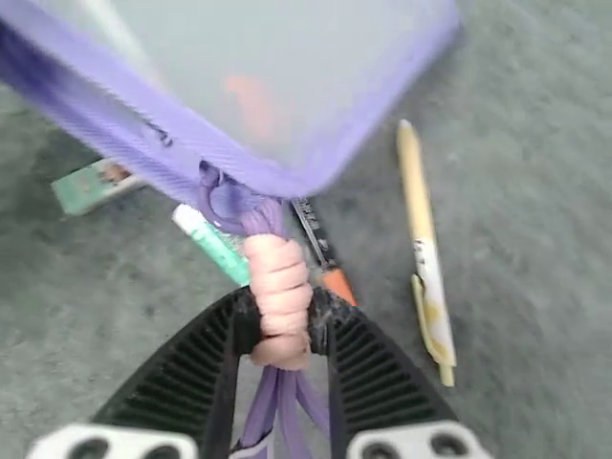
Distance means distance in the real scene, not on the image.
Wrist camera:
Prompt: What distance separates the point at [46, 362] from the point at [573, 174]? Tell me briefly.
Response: Best guess: 30.1 cm.

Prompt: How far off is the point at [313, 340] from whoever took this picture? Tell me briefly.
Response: 11.7 cm from the camera.

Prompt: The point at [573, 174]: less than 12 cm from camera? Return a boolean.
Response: false

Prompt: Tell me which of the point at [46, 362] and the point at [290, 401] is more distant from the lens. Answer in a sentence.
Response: The point at [46, 362] is further.

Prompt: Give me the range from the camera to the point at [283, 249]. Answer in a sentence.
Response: The point at [283, 249] sits about 12.0 cm away.

